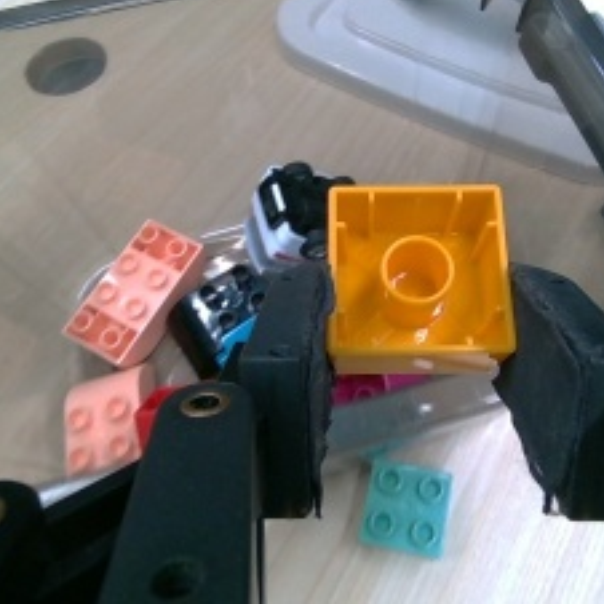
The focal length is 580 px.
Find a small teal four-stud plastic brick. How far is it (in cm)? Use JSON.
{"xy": [410, 490], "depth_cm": 22.4}
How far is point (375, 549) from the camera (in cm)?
23.4
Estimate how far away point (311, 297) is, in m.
0.09
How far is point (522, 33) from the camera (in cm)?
20.9
